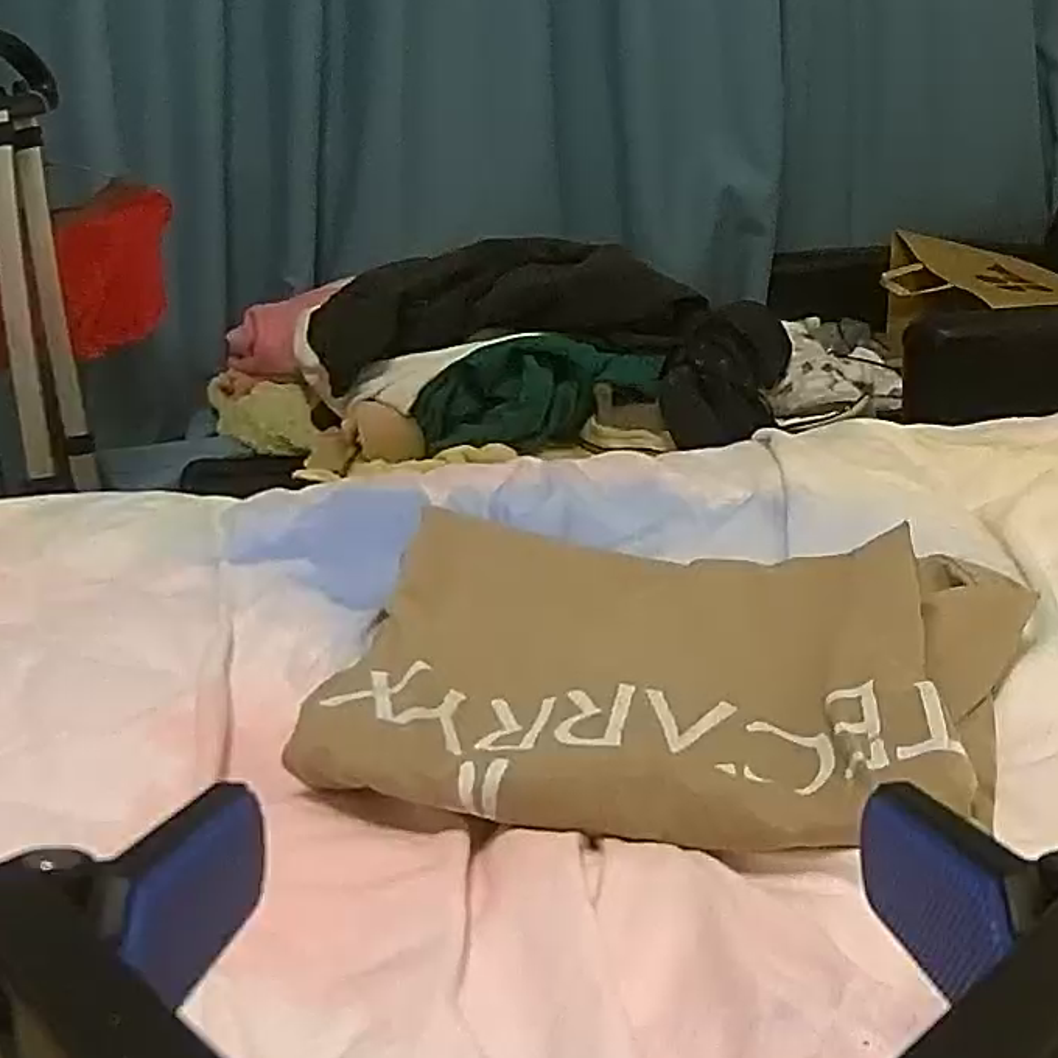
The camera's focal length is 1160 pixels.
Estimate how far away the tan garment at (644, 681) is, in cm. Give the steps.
True size: about 27.6 cm
Edges: (346, 669), (991, 695)
Apparent size = sqrt((991 - 346)^2 + (695 - 669)^2) = 646 px
Depth = focal length * true size / apparent size = 1160 * 27.6 / 646 = 49.6 cm
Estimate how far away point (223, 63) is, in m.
1.652
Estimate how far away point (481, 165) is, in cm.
180.3
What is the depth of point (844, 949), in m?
0.341
